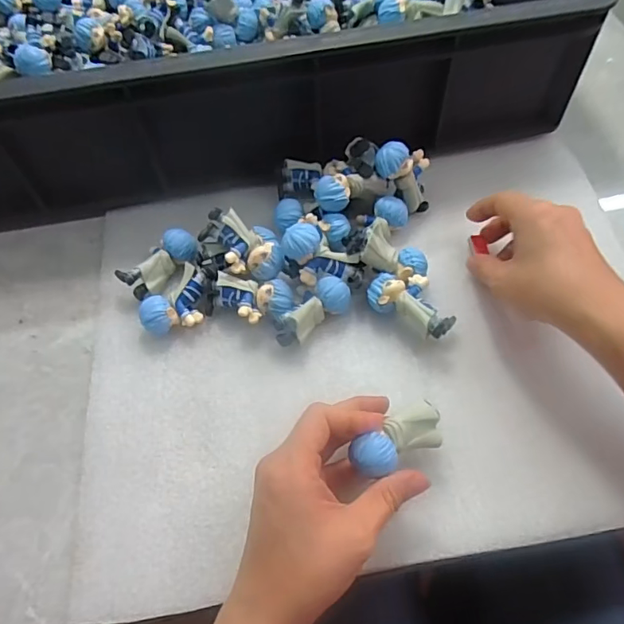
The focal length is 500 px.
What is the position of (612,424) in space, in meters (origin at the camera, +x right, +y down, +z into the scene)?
(0.193, 0.072, 0.322)

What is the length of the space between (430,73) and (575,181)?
15.5cm

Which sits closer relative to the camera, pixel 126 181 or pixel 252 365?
pixel 252 365

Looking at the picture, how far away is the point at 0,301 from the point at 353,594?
380 mm

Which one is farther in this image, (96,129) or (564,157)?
(564,157)

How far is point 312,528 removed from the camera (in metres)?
0.241

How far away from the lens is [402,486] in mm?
269

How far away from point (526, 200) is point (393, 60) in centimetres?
15.2

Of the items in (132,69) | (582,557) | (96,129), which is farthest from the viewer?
(582,557)

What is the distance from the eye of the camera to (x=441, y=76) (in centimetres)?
38.6

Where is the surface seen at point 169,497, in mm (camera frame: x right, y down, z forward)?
(-87, 113, 306)

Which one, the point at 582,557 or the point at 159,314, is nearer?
the point at 159,314

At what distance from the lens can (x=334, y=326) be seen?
1.199ft

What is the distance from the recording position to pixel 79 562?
11.38 inches

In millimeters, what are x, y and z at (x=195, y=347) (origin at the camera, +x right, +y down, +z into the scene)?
(-85, 26, 365)

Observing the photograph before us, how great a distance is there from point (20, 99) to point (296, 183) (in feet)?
0.672

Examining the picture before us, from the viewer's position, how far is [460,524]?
292 millimetres

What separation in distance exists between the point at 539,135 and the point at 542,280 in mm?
237

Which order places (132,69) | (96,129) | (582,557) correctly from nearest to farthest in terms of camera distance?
(132,69)
(96,129)
(582,557)

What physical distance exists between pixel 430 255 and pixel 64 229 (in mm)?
309

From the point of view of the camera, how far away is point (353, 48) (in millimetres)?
359

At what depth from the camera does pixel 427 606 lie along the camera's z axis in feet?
1.723

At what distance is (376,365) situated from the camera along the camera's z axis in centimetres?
35.0
